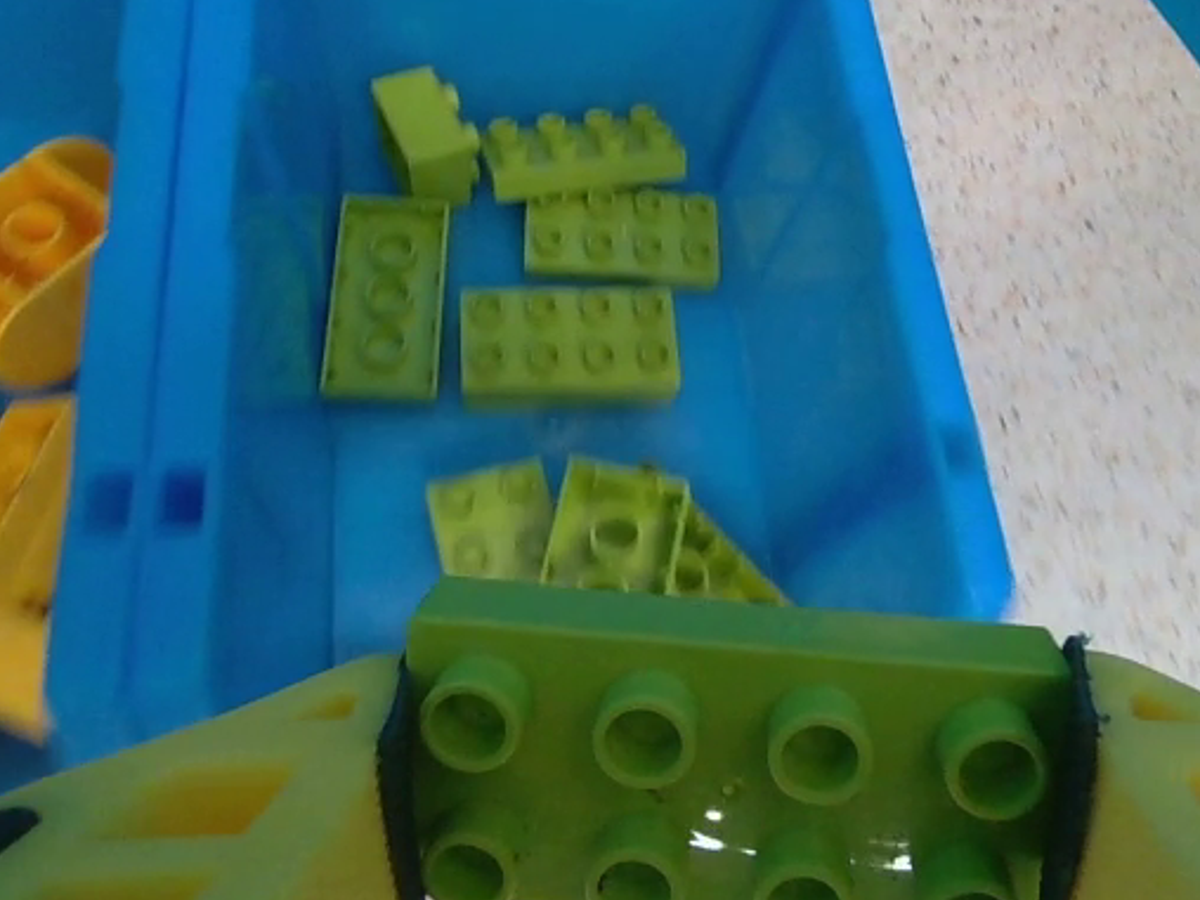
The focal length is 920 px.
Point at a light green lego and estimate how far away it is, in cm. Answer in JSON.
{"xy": [551, 157], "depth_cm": 29.0}
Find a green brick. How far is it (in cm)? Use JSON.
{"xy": [813, 775], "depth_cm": 8.3}
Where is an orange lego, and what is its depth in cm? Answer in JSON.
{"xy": [38, 216], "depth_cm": 22.9}
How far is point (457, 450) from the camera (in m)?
0.269
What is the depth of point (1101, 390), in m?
0.338
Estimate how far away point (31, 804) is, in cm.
6.4
